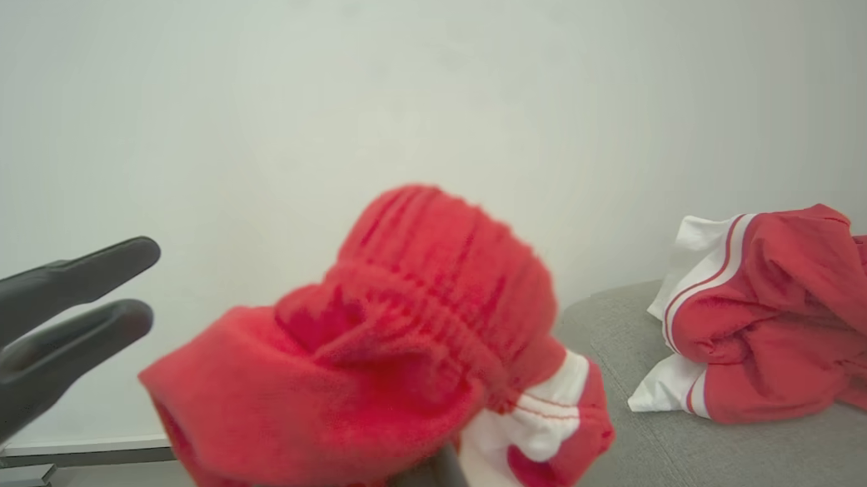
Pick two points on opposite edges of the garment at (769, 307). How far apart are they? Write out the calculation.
Real size ~ 14.3 cm
Endpoints: (769, 213), (769, 419)
Apparent size = 419 - 213 = 206 px
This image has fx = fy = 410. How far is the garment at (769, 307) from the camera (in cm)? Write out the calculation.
Distance from the camera = focal length * real size / apparent size = 410 * 14.3 / 206 = 28.5 cm
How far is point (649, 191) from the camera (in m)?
0.570
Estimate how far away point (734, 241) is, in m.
0.309
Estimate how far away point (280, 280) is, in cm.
66.1
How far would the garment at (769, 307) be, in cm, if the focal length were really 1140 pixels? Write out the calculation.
Distance from the camera = focal length * real size / apparent size = 1140 * 14.3 / 206 = 79.1 cm
